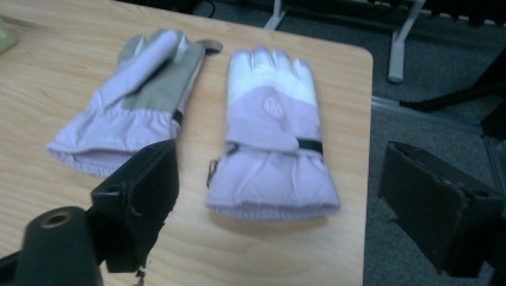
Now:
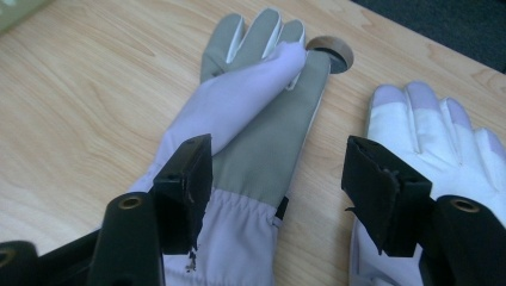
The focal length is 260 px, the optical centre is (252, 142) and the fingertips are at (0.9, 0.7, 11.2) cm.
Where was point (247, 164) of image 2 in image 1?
[150, 96]
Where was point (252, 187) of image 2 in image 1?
[154, 105]
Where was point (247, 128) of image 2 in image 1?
[149, 81]
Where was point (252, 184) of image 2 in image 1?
[153, 103]
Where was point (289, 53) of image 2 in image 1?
[165, 35]
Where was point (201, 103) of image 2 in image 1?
[117, 72]
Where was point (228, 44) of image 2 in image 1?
[135, 48]
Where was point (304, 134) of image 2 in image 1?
[189, 80]
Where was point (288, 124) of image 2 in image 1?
[176, 77]
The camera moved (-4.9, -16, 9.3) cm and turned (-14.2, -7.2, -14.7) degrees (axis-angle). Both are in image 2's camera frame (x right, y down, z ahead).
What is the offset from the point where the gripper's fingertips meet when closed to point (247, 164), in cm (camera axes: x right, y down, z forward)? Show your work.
In image 1: (150, 96)
Lens distortion: small
Without the rotation = (150, 96) rotated by (14.2, 7.2, 14.7) degrees = (203, 7)
Parallax in y = 7 − 164 = -157 px
Pixels from centre = 7 − 142 = -135 px
Depth = (focal length × move down − pixels from centre × move ahead) ÷ parallax = (260 × (-16) − (-135) × 9.3) ÷ (-157) = (-4160 − (-1255.5)) ÷ (-157) = -2904.5 ÷ (-157) = 18.5 cm
Right of the camera = (x − centre x) × depth ÷ focal length = (247 − 252) × 18.5 ÷ 260 = -0.4 cm
Down from the camera = (y − centre y) × depth ÷ focal length = (164 − 142) × 18.5 ÷ 260 = 1.6 cm
From the fingertips = (right, down, depth) − fingertips = (-0.4, 1.6, 18.5) − (0.9, 0.7, 11.2) = (-1.3, 0.9, 7.3) cm
Is that point where the fingertips would close? no
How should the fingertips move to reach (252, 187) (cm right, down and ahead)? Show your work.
In image 1: (154, 105)
Lens distortion: small
Without the rotation = (154, 105) rotated by (14.2, 7.2, 14.7) degrees = (205, 17)
Parallax in y = 17 − 187 = -170 px
Pixels from centre = 17 − 142 = -125 px
Depth = (focal length × move down − pixels from centre × move ahead) ÷ parallax = (260 × (-16) − (-125) × 9.3) ÷ (-170) = (-4160 − (-1162.5)) ÷ (-170) = -2997.5 ÷ (-170) = 17.6 cm
Right of the camera = (x − centre x) × depth ÷ focal length = (252 − 252) × 17.6 ÷ 260 = 0.0 cm
Down from the camera = (y − centre y) × depth ÷ focal length = (187 − 142) × 17.6 ÷ 260 = 3.0 cm
From the fingertips = (right, down, depth) − fingertips = (0.0, 3.0, 17.6) − (0.9, 0.7, 11.2) = (-0.9, 2.3, 6.4) cm
Is that point where the fingertips would close? no
